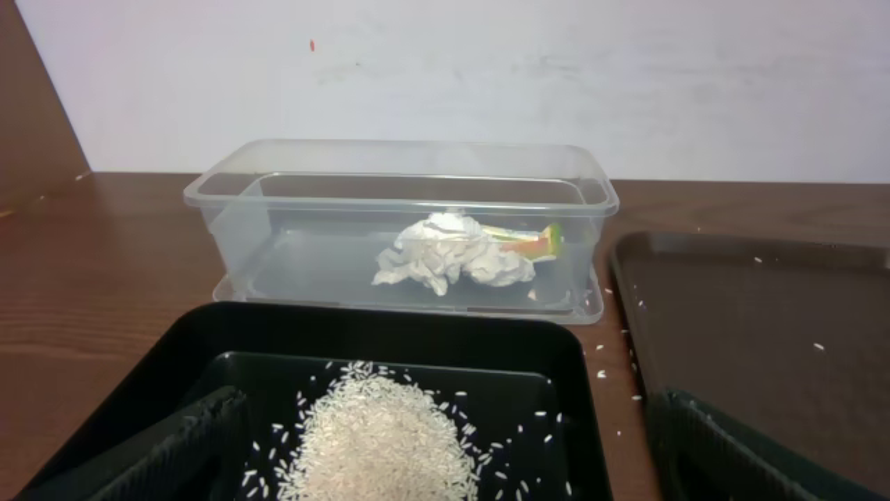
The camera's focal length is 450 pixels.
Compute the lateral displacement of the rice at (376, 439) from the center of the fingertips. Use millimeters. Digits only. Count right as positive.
-43
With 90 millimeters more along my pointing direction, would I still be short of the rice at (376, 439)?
yes
